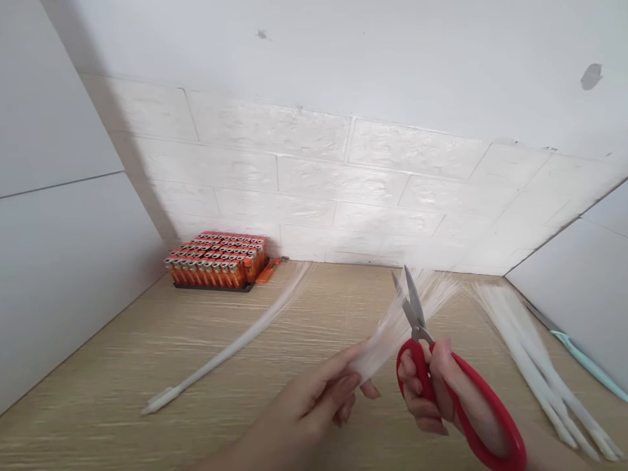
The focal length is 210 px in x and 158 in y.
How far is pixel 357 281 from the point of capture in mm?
410

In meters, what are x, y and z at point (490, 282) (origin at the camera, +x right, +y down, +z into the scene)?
(0.404, 0.144, 0.400)

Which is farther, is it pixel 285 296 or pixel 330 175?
pixel 285 296

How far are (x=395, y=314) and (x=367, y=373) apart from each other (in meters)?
0.078

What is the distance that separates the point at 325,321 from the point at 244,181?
0.319 metres

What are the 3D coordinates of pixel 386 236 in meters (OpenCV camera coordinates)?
(0.148, 0.002, 0.394)

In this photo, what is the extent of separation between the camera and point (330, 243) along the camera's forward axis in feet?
1.408

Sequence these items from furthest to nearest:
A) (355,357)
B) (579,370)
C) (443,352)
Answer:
(579,370)
(355,357)
(443,352)

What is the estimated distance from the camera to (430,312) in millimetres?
240

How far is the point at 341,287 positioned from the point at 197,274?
240 mm

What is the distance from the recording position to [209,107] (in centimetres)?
28.5

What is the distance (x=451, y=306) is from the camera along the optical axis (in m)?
0.343

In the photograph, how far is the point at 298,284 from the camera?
401 mm

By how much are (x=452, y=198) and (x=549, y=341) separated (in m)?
0.358

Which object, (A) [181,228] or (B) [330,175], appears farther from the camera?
(A) [181,228]

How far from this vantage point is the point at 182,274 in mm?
383

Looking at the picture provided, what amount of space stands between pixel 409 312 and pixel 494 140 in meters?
0.333

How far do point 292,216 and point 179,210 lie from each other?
191 millimetres

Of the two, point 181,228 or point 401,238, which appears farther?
point 181,228

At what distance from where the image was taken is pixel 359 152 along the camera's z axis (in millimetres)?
289

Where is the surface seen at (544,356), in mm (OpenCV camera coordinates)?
(343, 242, 243)

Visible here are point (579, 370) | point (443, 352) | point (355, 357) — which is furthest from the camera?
point (579, 370)

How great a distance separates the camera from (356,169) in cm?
30.9
